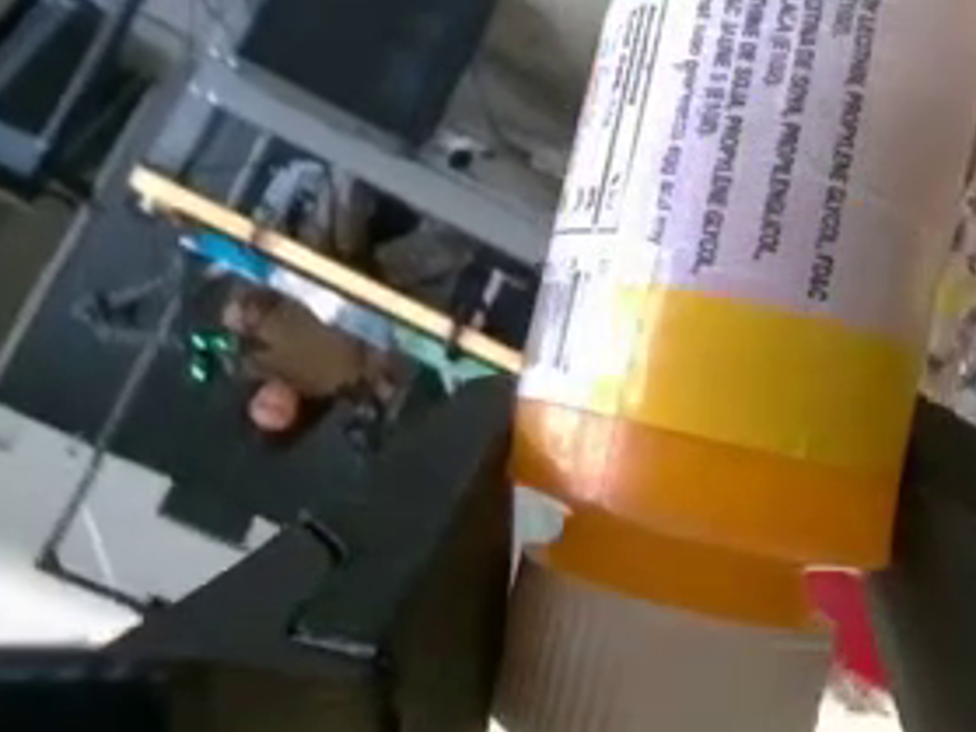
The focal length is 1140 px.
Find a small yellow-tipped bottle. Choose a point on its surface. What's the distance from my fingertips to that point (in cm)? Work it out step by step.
Where the fingertips would meet: pixel (678, 430), depth: about 11.0 cm
Small yellow-tipped bottle: pixel (785, 96), depth: about 8.4 cm
Forward = object depth - fingertip depth = 8.4 - 11.0 = -2.6 cm
Right of the fingertips: about 0.6 cm
Down from the fingertips: about -2.9 cm
Straight-line distance = sqrt(forward^2 + right^2 + down^2) = sqrt((-2.6)^2 + 0.6^2 + (-2.9)^2) = 3.9 cm
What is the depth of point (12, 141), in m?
2.97
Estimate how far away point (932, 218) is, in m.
0.09
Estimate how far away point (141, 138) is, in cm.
331.3
